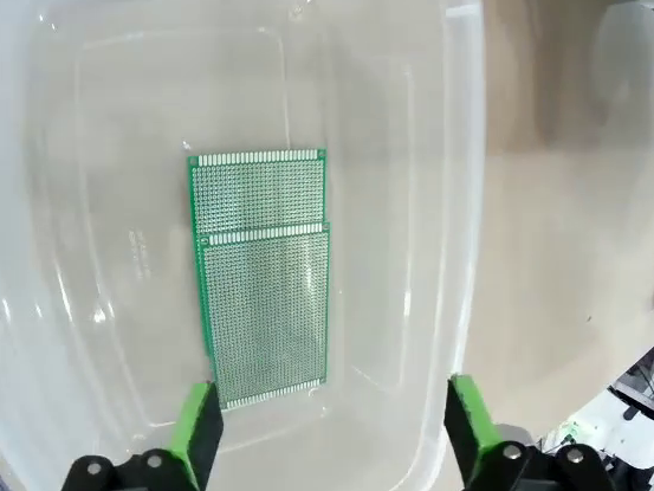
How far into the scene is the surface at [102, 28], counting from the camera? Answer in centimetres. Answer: 17.4 centimetres
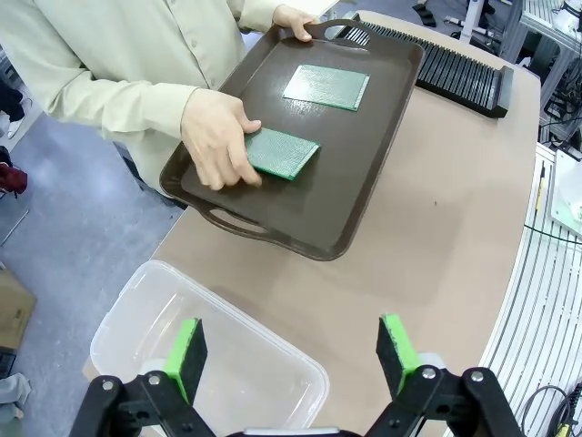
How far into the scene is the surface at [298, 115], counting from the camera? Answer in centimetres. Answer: 46.2 centimetres
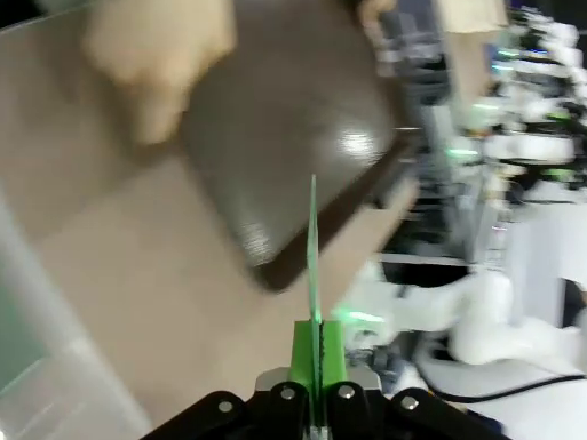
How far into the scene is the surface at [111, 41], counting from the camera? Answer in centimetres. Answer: 23.7 centimetres
